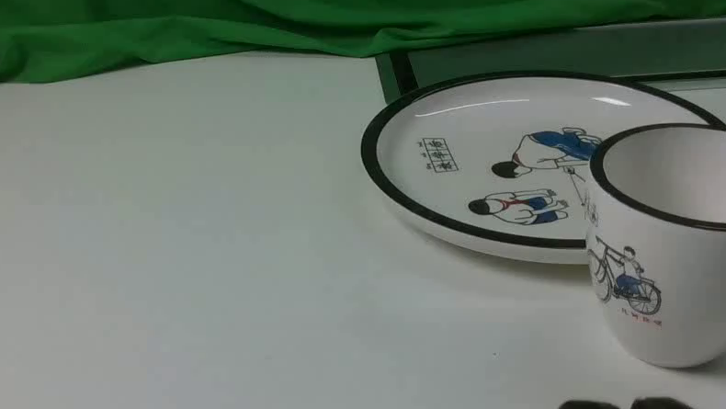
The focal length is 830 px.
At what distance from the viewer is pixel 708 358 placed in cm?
31.3

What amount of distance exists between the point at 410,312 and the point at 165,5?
0.355 meters

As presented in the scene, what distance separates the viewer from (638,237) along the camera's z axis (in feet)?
0.920

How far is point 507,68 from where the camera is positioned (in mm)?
568

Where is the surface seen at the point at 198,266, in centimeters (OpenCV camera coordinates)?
(-7.7, 2.9, 38.2)

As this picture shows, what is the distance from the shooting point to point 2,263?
1.266 ft

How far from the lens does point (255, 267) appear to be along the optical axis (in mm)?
380

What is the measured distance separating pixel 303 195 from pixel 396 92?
5.33 inches

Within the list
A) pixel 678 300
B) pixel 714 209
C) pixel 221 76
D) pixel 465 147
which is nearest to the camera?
pixel 678 300

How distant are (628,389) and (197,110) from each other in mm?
326

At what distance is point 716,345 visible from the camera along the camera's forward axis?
0.304 m

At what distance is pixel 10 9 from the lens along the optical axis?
59.4cm

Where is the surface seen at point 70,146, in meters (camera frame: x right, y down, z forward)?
(-0.176, -0.035, 0.491)

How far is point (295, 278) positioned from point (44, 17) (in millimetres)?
345

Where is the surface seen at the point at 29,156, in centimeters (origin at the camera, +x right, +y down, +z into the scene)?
(-19.7, -2.9, 48.1)

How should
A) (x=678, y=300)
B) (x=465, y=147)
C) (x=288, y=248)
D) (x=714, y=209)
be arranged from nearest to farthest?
(x=678, y=300) < (x=714, y=209) < (x=288, y=248) < (x=465, y=147)

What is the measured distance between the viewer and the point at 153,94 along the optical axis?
1.813 feet

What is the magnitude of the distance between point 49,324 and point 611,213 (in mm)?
231

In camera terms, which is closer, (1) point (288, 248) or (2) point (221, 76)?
(1) point (288, 248)

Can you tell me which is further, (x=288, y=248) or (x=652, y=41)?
(x=652, y=41)

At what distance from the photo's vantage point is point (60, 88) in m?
0.566

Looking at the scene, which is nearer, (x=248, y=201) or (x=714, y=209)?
(x=714, y=209)

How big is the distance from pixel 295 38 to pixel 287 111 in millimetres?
98
